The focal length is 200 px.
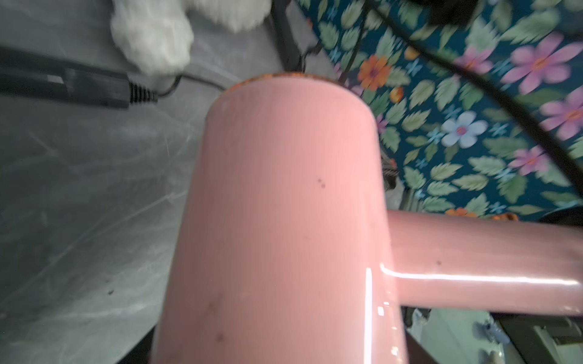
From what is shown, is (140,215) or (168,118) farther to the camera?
(168,118)

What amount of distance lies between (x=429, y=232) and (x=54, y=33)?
1.135 ft

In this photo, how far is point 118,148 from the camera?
203 millimetres

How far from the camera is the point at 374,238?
6.1 centimetres

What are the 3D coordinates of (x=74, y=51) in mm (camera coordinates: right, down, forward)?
(-212, -127, 208)

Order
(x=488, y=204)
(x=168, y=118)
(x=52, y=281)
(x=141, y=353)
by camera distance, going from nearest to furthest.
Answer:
1. (x=141, y=353)
2. (x=52, y=281)
3. (x=168, y=118)
4. (x=488, y=204)

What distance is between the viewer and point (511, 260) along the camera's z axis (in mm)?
76

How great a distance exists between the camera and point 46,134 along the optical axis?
0.572ft

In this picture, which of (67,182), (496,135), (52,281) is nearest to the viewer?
(52,281)

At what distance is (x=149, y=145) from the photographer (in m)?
0.22

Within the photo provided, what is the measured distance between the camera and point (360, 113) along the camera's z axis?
2.75 inches

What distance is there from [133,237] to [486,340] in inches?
37.92

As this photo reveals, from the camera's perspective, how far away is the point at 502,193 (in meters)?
0.57

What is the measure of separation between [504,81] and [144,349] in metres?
0.76

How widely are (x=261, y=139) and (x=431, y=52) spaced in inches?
27.06

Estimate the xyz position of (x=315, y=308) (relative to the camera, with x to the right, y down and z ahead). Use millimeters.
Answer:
(8, 29, 50)

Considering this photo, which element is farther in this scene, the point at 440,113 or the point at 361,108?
the point at 440,113

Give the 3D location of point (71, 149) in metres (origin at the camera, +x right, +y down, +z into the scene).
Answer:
(-0.187, -0.028, 0.181)

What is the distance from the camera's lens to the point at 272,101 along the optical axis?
6.3 centimetres

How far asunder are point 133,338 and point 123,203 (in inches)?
4.21

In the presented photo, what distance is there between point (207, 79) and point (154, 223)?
20.7cm

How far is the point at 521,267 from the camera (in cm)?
7.5
